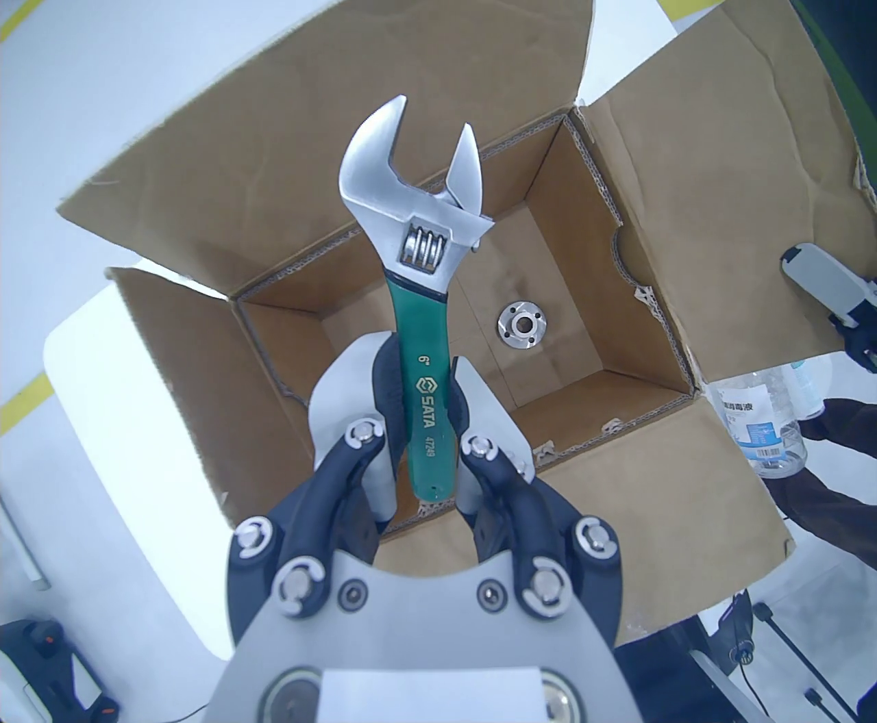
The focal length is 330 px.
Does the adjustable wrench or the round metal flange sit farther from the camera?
The round metal flange
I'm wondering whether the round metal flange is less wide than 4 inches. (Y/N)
Y
